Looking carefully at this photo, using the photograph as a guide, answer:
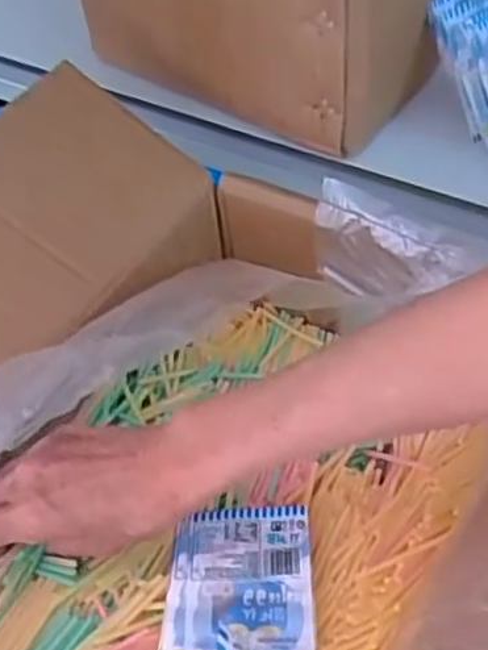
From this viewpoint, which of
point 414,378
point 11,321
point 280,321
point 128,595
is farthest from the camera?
point 280,321

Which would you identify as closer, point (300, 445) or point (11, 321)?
point (300, 445)

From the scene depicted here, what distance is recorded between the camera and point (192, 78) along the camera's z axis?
2.029ft

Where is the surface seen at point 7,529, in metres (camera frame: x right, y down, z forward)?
(-0.119, 0.103, 0.392)

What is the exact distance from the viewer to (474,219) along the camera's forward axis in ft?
1.993

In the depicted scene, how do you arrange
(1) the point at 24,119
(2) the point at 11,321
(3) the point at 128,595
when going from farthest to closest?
(1) the point at 24,119 > (2) the point at 11,321 > (3) the point at 128,595

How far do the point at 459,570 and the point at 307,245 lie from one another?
0.898 ft

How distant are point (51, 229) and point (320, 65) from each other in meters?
0.211

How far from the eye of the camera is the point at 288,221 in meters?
0.552

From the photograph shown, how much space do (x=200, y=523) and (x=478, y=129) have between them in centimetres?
37.0

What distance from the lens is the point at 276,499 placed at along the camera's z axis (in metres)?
0.465

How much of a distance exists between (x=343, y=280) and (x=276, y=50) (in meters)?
0.162

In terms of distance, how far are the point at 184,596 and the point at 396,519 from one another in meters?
0.131

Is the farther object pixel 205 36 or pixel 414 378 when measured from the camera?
pixel 205 36

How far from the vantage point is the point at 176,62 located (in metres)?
0.616

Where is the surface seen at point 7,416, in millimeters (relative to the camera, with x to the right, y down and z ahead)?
(-110, 44, 370)

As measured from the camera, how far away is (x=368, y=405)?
1.141ft

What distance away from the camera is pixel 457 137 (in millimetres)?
600

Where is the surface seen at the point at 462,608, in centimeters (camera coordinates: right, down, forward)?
(10.1, 13.2, 34.1)

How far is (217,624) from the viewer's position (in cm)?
39.1

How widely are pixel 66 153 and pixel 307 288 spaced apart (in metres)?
0.183

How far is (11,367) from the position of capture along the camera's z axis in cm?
38.3

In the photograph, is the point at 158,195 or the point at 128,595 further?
the point at 158,195
